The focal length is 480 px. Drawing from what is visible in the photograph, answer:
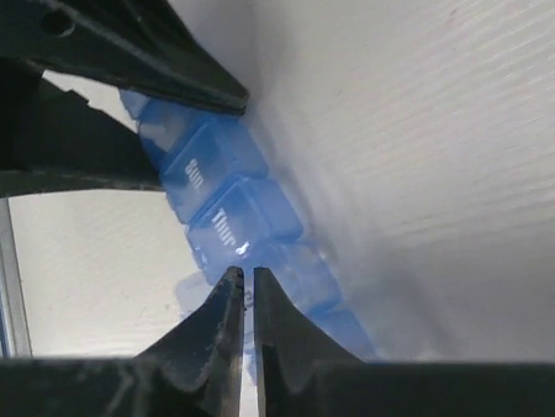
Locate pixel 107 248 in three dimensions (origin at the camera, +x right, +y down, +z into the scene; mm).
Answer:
(-97, 23, 270)

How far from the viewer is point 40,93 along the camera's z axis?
0.20 metres

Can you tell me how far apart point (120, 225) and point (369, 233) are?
15.3 cm

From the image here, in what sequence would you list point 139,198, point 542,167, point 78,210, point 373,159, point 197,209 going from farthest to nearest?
point 78,210, point 139,198, point 197,209, point 373,159, point 542,167

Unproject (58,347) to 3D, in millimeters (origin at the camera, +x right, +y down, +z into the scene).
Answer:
(-148, 94, 314)

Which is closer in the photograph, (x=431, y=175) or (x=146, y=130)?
(x=431, y=175)

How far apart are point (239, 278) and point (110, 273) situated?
15.5 cm

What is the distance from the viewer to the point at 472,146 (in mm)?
143

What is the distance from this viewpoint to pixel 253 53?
19.7 cm

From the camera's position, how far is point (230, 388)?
0.290ft

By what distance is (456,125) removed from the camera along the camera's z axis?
14.6 cm

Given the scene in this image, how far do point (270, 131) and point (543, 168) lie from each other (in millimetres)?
97

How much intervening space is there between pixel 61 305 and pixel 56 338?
0.03 m

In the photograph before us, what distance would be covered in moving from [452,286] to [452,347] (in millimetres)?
19

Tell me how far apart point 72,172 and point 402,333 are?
13.2 cm

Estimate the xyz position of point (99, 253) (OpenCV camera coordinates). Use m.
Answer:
(-0.105, 0.027, 0.277)

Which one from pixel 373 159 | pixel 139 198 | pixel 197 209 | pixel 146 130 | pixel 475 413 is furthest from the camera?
pixel 139 198

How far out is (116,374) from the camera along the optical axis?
3.3 centimetres

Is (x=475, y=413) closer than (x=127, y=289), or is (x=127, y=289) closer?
(x=475, y=413)

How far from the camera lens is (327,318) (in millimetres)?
163

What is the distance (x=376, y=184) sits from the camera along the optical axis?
0.16 meters

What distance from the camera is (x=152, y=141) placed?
205mm

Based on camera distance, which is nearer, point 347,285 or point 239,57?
point 347,285
